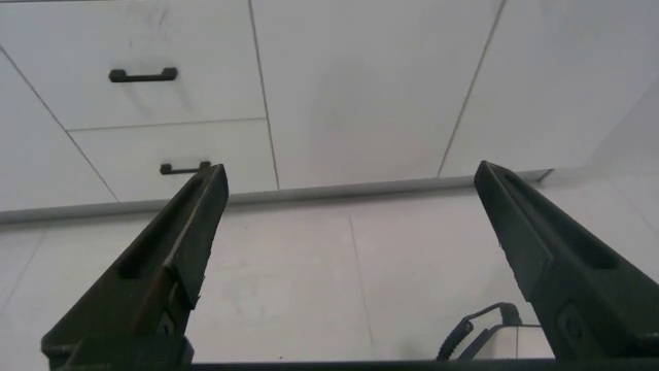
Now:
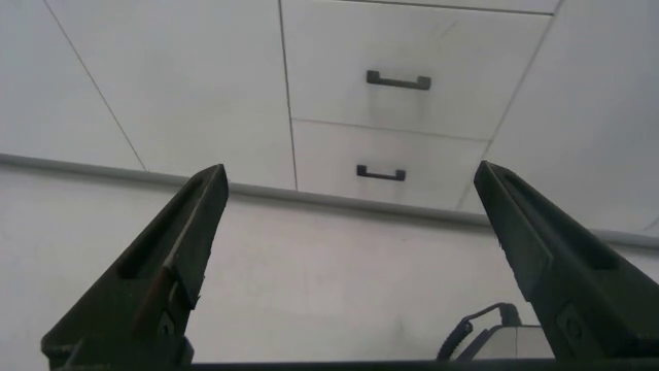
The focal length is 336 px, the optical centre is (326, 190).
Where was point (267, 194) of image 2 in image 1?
[102, 213]
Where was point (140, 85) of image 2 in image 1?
out of view
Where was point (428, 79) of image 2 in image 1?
[174, 70]
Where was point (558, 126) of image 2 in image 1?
[325, 91]
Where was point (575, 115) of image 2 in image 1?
[333, 79]
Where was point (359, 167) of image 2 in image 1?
[164, 166]
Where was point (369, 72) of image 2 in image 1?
[113, 72]
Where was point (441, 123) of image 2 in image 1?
[214, 108]
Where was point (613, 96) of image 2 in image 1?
[354, 55]
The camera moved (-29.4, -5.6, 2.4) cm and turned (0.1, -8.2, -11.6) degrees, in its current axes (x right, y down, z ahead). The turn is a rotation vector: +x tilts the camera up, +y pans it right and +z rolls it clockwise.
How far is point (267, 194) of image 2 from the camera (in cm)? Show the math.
In image 1: (102, 213)
Lens distortion: small
Corrected for the turn = (102, 213) rotated by (-0.1, 8.2, 11.6) degrees = (165, 174)
Shift in x = 165 - 267 = -102 px
Pixels from centre = 165 - 326 = -161 px
Depth = (focal length × move right - pixels from centre × move ahead) / shift = (336 × (-29.4) - (-161) × 2.4) / (-102) = (-9878.4 - (-386.4)) / (-102) = -9492 / (-102) = 93.1 cm
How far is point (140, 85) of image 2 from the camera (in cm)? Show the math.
In image 1: out of view, so can't triangulate
Depth ≈ 64.2 cm
